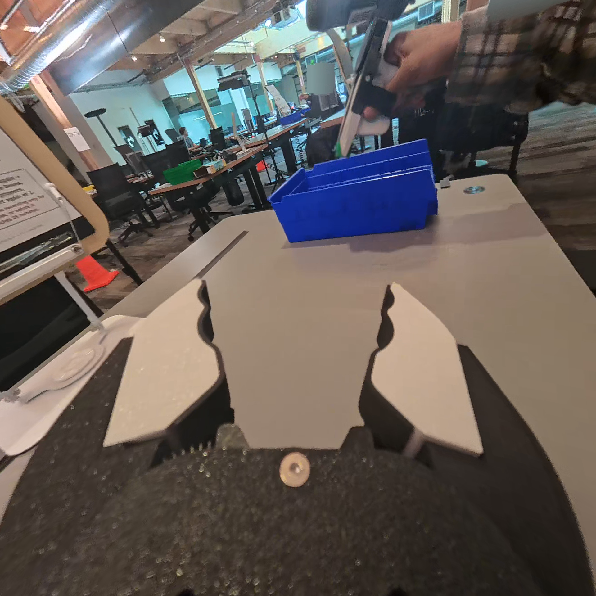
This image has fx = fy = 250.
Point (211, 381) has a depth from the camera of 2.8 in.
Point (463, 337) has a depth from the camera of 10.0 in.
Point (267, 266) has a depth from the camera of 19.4 in.
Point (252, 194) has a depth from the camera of 128.6 in.
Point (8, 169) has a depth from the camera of 12.3 in.
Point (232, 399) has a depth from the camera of 10.7 in.
